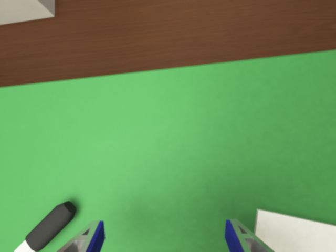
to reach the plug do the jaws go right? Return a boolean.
False

